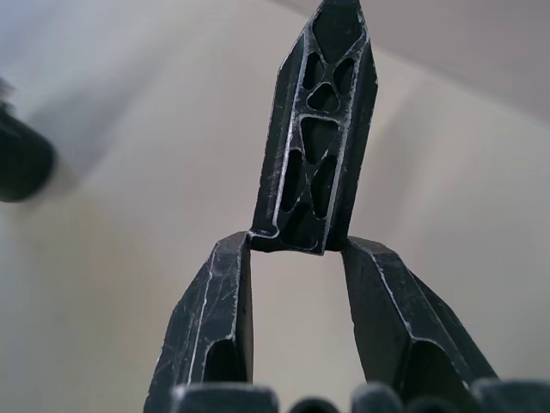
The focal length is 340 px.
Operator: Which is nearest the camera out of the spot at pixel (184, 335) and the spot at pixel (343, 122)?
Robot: The spot at pixel (184, 335).
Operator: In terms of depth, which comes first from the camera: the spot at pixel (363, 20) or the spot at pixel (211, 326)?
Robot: The spot at pixel (211, 326).
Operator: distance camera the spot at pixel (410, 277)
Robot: 7.1 cm.
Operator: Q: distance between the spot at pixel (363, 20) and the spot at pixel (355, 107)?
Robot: 2.3 cm.
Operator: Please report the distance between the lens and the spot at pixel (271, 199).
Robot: 8.7 cm.
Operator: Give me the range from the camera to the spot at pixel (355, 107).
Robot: 8.7 cm.
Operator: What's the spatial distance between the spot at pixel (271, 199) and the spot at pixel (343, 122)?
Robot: 2.6 cm.
